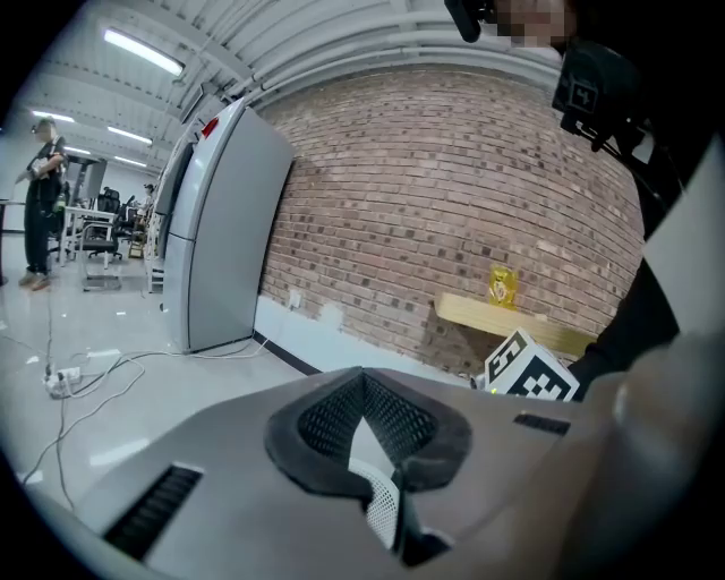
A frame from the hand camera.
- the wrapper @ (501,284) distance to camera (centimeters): 28.7
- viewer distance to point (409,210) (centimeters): 82.7
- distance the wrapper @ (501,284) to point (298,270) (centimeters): 106.5
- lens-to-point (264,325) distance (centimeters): 116.5
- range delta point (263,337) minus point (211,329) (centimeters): 29.1
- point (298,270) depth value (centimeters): 108.9
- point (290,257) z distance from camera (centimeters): 111.6
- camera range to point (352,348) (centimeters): 94.8
